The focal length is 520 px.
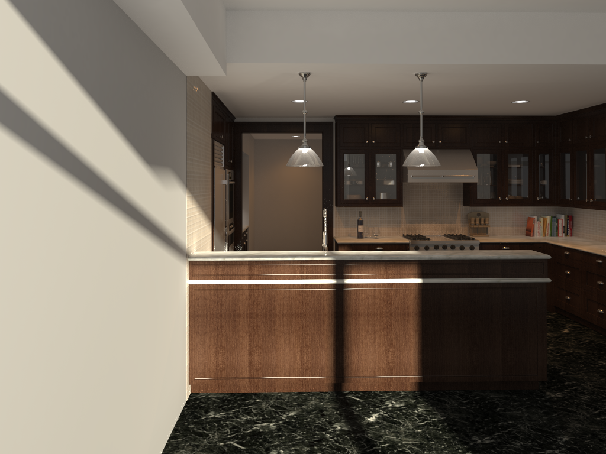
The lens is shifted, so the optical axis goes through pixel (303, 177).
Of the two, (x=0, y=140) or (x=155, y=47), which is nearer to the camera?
(x=0, y=140)

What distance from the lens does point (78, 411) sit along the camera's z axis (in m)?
1.96

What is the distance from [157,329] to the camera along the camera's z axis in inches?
123

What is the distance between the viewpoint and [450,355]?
4126 mm

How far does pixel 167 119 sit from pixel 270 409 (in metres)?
2.23

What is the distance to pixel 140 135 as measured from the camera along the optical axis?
109 inches

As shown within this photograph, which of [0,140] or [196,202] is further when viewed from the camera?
[196,202]

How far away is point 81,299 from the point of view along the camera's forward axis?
1990mm

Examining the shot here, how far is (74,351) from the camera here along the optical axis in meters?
1.93

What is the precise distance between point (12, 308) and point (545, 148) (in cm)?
711

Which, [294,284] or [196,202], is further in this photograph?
[196,202]

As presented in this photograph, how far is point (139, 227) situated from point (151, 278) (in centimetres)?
38

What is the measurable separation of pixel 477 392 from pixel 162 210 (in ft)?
9.35

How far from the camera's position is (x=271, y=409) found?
3.83m

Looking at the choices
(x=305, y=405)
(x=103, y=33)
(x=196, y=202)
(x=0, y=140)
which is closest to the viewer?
(x=0, y=140)

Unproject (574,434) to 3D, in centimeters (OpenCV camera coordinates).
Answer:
(179, 170, 345)

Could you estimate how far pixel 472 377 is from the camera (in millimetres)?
4116

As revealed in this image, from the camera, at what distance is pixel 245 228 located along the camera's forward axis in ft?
28.9

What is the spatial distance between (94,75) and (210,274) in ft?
7.50

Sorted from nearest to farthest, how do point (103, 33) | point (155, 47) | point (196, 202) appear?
1. point (103, 33)
2. point (155, 47)
3. point (196, 202)

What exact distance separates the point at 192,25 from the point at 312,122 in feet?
15.6

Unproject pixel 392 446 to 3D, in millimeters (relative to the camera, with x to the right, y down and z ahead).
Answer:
(567, 1699, 3304)

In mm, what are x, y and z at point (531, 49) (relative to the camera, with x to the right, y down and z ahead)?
(1785, -998, 4078)
